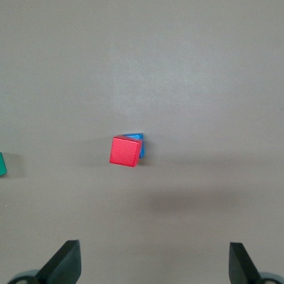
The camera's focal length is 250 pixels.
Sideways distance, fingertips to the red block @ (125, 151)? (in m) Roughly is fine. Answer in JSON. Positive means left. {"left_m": 0.07}
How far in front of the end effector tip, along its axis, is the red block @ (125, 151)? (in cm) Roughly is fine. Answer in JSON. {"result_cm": 30}
